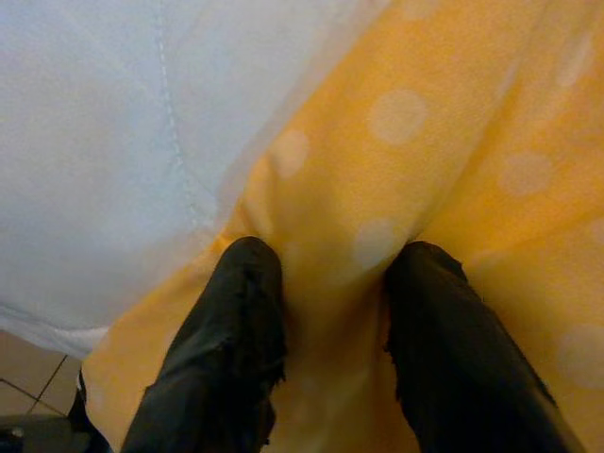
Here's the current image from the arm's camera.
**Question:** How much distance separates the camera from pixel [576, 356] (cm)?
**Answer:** It's about 8.3 cm away.

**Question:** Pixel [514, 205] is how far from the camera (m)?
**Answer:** Around 0.087 m.

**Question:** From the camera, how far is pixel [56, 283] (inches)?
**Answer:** Depth: 4.7 in.

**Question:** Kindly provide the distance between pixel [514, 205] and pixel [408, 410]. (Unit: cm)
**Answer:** roughly 5.1 cm

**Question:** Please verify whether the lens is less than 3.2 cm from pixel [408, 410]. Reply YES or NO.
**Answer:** NO

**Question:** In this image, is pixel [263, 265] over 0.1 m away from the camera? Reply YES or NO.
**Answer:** NO

